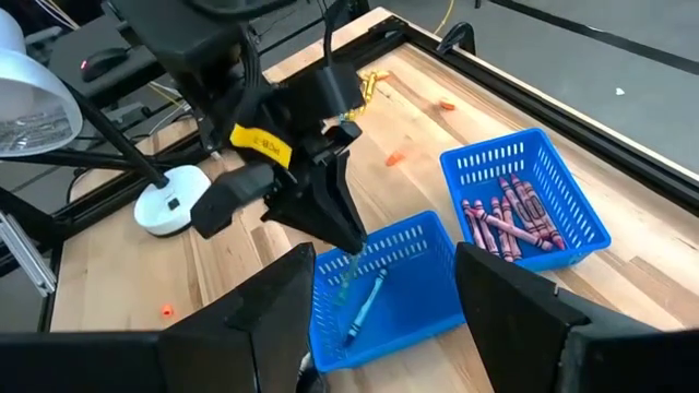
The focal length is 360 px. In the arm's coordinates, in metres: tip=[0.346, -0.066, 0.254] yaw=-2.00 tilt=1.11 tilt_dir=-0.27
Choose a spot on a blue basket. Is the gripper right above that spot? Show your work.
Blue basket: at (416, 311)
Where the gripper would land: below the picture
Offset right in the picture ~ -0.031 m
Offset up in the picture ~ 0.092 m
Picture right, in the arm's axes = (cos(yaw), sin(yaw)) = (cos(-2.00), sin(-2.00)) = (-0.416, -0.909)
Picture up, in the arm's axes = (-sin(yaw), cos(yaw)) = (0.909, -0.416)
Move = offset right * picture right + offset up * picture up = -0.031 * (-0.416, -0.909) + 0.092 * (0.909, -0.416) = (0.097, -0.010) m
Target = tip + move = (0.346, -0.066) + (0.097, -0.010) = (0.443, -0.076) m
Distance to move = sqrt(0.097**2 + (-0.010)**2) = 0.098 m
Lined up (within 0.02 m)? 0.098 >= 0.02, so no
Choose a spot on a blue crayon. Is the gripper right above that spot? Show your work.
Blue crayon: at (357, 322)
Where the gripper would land: below the picture
Offset right in the picture ~ -0.092 m
Offset up in the picture ~ 0.086 m
Picture right, in the arm's axes = (cos(yaw), sin(yaw)) = (cos(-2.00), sin(-2.00)) = (-0.416, -0.909)
Picture up, in the arm's axes = (-sin(yaw), cos(yaw)) = (0.909, -0.416)
Move = offset right * picture right + offset up * picture up = -0.092 * (-0.416, -0.909) + 0.086 * (0.909, -0.416) = (0.116, 0.048) m
Target = tip + move = (0.346, -0.066) + (0.116, 0.048) = (0.462, -0.018) m
Distance to move = sqrt(0.116**2 + 0.048**2) = 0.126 m
Lined up (within 0.02 m)? 0.126 >= 0.02, so no
